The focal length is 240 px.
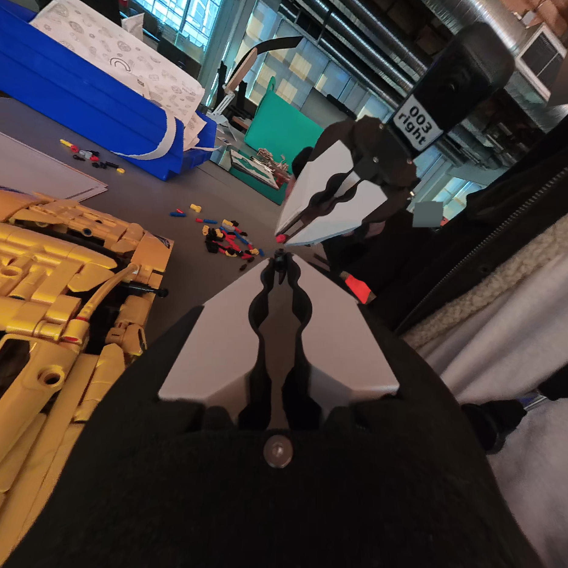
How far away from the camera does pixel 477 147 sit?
4.855 metres

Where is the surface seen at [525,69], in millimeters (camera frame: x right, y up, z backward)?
(2522, 2245, -2517)

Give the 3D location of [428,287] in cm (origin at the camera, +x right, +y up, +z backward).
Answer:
(17.2, -0.4, -29.0)

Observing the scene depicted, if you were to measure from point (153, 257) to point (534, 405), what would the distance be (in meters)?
0.298

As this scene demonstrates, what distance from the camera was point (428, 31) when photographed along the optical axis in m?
3.728

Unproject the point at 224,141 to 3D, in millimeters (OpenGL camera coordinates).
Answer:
(-242, 583, -989)

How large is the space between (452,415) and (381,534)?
34mm

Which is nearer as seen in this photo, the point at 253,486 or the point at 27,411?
the point at 253,486

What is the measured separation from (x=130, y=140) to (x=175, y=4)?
6.881m

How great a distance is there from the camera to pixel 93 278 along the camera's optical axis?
13.0 cm

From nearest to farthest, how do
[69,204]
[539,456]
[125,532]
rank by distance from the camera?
[125,532] → [539,456] → [69,204]

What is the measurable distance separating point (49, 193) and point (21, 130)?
0.144m

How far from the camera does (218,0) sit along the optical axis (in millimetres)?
4869

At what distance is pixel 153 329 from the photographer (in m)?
0.204

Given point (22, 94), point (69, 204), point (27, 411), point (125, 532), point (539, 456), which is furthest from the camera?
point (22, 94)

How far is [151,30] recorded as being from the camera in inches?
170.80

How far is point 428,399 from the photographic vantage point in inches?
2.50

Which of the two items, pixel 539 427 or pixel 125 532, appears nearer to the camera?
pixel 125 532

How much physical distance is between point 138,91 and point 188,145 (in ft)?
0.351

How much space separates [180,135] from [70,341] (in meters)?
0.363

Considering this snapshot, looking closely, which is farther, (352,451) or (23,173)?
(23,173)

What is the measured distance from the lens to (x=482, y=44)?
5.68 inches

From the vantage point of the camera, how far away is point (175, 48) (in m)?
4.773
